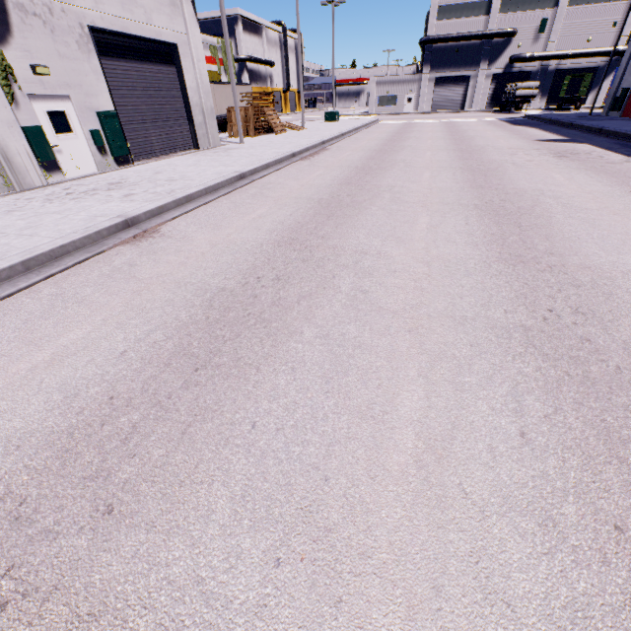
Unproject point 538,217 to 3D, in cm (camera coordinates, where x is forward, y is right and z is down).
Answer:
(646, 457, -201)

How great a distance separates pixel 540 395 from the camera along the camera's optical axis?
8.73 ft

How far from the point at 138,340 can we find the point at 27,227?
5.18m

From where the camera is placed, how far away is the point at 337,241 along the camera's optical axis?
19.0ft

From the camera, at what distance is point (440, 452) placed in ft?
7.47

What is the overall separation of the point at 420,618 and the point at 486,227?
20.4 feet

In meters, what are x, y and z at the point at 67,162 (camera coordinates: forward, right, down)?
(11.35, -8.92, -5.52)

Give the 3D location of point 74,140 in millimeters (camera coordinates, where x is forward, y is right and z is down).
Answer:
(11477, -8769, -6366)

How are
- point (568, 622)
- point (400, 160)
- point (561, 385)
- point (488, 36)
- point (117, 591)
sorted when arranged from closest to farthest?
point (568, 622) → point (117, 591) → point (561, 385) → point (400, 160) → point (488, 36)

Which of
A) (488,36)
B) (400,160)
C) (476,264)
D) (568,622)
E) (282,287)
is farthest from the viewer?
(488,36)

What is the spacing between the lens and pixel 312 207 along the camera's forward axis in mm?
7711

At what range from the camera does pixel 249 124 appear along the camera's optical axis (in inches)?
860

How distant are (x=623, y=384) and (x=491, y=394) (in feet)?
3.84

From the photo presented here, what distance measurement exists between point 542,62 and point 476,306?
61.2 metres

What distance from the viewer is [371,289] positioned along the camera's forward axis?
4.27 meters

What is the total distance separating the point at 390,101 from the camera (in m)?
51.8

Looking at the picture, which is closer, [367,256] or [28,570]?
[28,570]

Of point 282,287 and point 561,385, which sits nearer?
point 561,385

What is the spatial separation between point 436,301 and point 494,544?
2.67 meters

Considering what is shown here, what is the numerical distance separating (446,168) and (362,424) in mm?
11564

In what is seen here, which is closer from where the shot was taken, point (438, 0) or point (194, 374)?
point (194, 374)

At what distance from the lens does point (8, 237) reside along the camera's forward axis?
5867mm

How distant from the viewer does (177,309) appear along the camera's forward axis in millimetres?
4035
